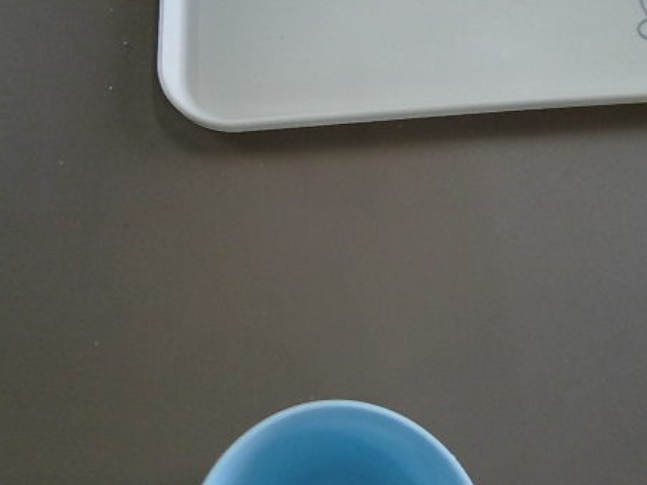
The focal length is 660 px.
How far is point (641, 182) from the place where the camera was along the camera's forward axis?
0.922 ft

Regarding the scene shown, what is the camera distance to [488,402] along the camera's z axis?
25.4cm

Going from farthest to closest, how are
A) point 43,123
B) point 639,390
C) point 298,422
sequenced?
point 43,123 > point 639,390 > point 298,422

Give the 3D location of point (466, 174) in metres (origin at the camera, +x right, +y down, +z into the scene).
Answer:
(0.061, -0.029, 0.285)

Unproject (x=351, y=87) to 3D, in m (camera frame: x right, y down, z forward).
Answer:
(0.013, -0.070, 0.300)

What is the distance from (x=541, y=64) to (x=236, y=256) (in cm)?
16.2

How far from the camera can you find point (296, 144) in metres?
0.292

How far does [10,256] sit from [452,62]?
0.212m

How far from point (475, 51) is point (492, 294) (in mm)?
114

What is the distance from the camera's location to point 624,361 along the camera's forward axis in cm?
25.7

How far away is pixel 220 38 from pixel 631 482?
252mm

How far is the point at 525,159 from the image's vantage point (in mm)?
286

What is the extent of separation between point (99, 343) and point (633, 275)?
215mm

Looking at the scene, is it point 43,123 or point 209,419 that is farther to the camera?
point 43,123

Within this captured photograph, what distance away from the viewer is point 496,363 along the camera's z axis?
259 mm

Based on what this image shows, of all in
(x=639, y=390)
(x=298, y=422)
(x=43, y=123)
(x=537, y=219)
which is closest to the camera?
(x=298, y=422)

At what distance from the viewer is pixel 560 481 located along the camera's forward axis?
0.801ft

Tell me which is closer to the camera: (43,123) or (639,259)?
(639,259)

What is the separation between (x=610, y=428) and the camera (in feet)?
0.819

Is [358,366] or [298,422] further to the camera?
[358,366]

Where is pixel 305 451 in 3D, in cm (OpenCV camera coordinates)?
(-0.5, 6.3, 20.3)

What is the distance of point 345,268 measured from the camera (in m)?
0.273

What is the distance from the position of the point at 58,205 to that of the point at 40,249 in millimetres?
21
